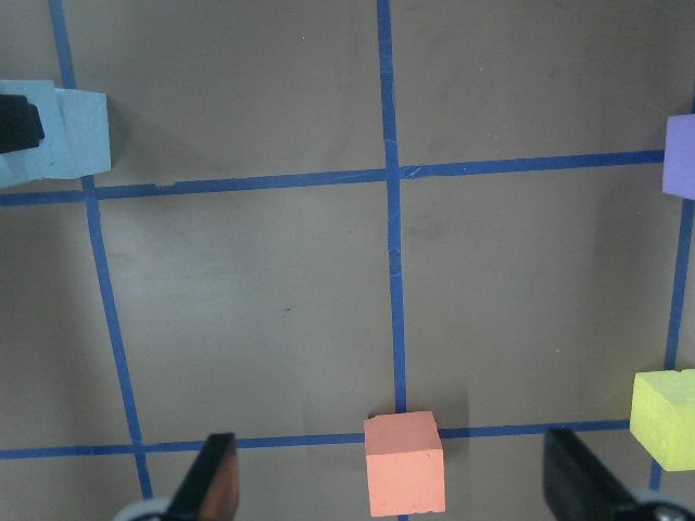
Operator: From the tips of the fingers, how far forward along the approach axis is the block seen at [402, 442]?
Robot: 242 mm
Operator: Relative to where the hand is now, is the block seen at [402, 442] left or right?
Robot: right
